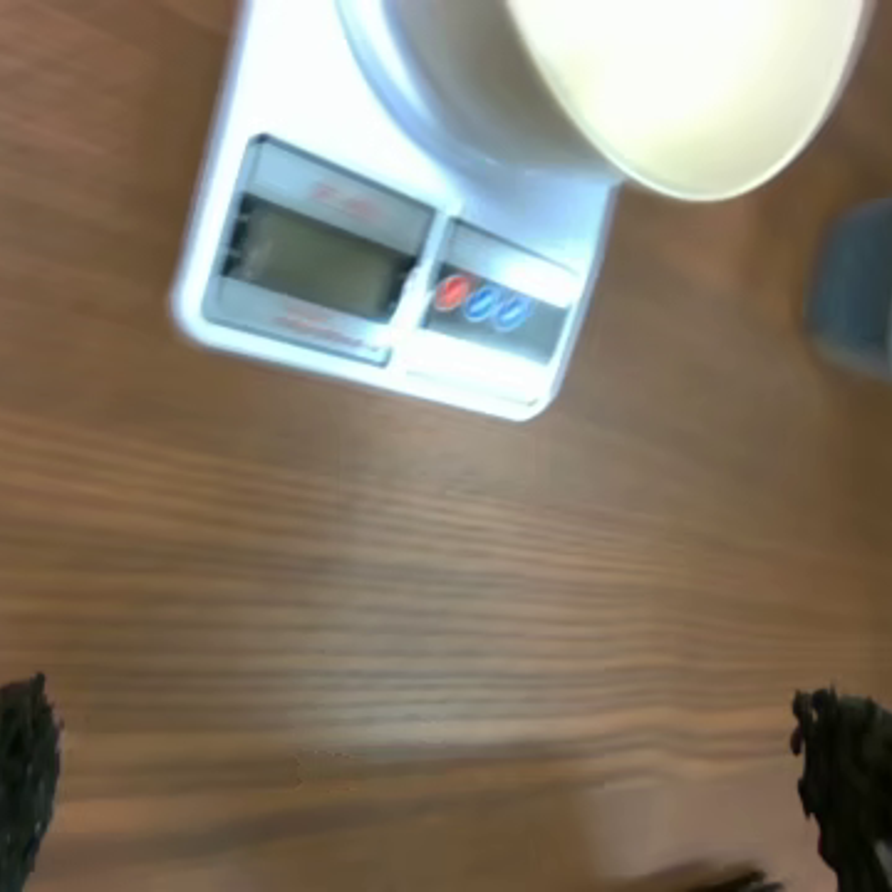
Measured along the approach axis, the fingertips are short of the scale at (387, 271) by 19.0cm.
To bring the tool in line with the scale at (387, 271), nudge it left.
